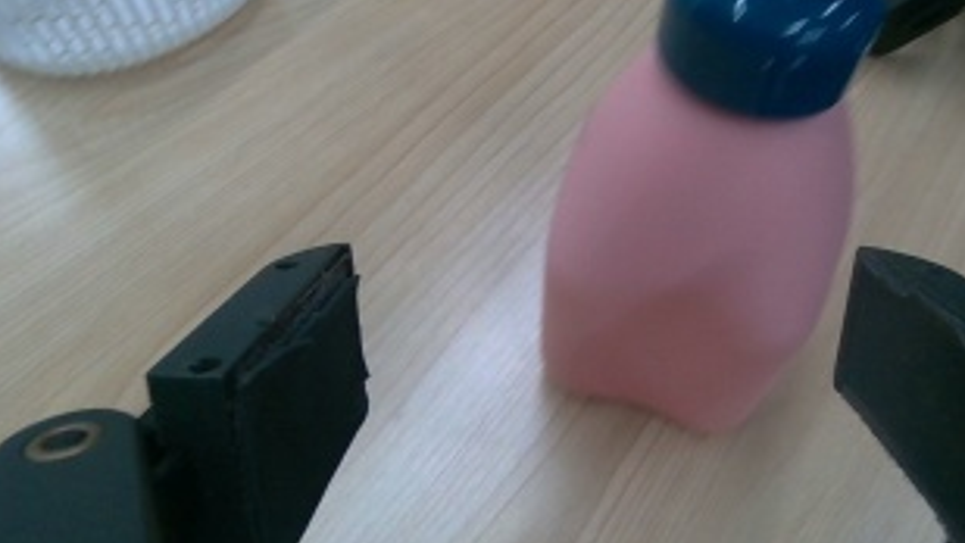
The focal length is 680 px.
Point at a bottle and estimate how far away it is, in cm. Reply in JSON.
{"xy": [697, 226], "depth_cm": 13.5}
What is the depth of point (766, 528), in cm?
19.4
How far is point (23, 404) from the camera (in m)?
0.203
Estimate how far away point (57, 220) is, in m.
0.239
